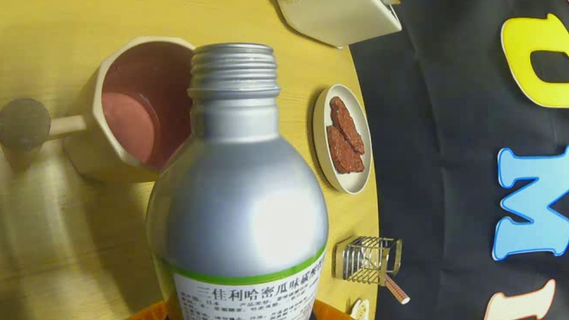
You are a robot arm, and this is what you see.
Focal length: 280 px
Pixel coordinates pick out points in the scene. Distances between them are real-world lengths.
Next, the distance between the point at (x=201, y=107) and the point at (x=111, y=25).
The vector from the point at (x=201, y=107) to the point at (x=111, y=25) has a length of 25 cm.

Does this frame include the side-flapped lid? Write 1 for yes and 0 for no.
0

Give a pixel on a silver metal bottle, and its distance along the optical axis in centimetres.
(x=237, y=214), 7 cm

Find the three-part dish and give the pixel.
This photo doesn't show any three-part dish.

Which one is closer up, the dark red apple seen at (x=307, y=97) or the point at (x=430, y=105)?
The camera can't see the dark red apple from here.

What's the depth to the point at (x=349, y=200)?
The point at (x=349, y=200) has a depth from the camera of 52 cm.

